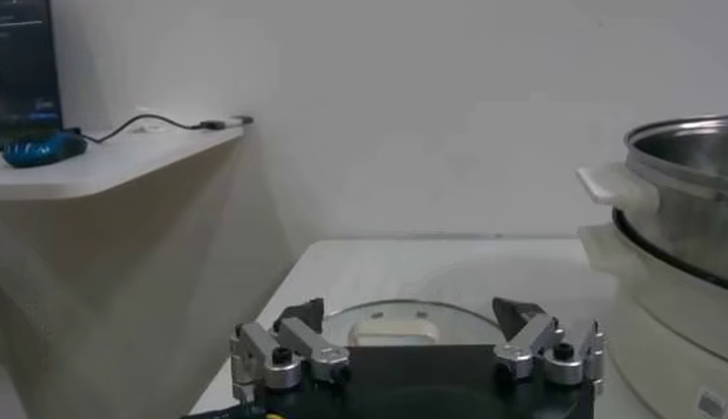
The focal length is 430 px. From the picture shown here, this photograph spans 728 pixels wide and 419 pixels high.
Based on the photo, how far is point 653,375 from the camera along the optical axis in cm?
33.0

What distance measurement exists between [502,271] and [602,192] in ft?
0.975

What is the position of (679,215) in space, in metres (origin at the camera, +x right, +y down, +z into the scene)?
(0.219, 0.005, 0.279)

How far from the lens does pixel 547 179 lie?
65.1 centimetres

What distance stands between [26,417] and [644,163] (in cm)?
134.9

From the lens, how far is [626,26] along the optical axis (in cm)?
56.0

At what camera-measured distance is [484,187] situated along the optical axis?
2.220ft

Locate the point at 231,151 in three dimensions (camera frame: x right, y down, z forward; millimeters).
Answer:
(-228, -101, 748)

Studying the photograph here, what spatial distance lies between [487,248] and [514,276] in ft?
0.302

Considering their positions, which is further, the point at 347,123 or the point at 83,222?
the point at 83,222

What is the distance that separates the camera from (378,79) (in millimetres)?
657

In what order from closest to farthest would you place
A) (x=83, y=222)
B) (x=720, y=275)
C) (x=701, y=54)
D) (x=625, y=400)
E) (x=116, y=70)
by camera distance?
(x=720, y=275) < (x=625, y=400) < (x=701, y=54) < (x=116, y=70) < (x=83, y=222)

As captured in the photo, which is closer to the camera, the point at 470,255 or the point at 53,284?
the point at 470,255

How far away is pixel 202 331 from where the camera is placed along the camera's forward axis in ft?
2.935

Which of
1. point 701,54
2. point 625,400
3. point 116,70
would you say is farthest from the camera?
point 116,70

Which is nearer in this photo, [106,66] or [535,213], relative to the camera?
[535,213]

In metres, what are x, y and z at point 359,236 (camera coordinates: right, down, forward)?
(-0.007, 0.048, 0.749)

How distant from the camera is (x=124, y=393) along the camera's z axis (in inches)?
39.45

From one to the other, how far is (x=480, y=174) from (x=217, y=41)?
1.558 feet

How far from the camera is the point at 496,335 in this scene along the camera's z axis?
1.510 ft

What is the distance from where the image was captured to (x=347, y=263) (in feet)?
2.172

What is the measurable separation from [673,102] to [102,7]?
0.903 m

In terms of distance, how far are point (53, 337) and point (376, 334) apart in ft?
3.066
